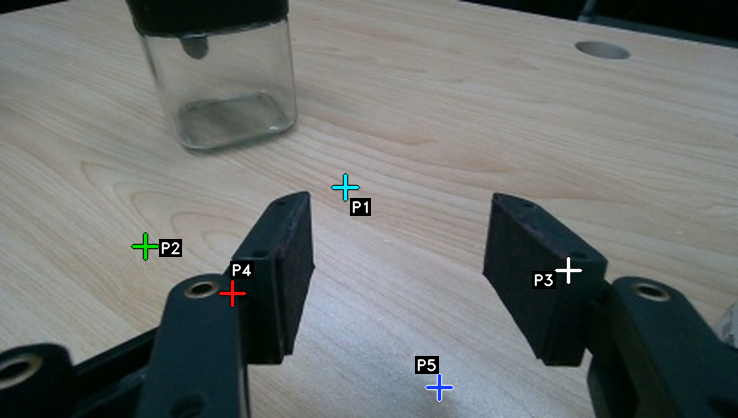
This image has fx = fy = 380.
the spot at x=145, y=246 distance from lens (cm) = 16.3
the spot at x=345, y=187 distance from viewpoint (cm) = 19.7
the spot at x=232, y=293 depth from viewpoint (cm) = 6.5
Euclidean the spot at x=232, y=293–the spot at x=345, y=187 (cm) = 13.5
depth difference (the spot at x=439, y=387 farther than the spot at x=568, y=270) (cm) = 5.1
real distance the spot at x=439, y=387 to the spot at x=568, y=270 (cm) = 7.0
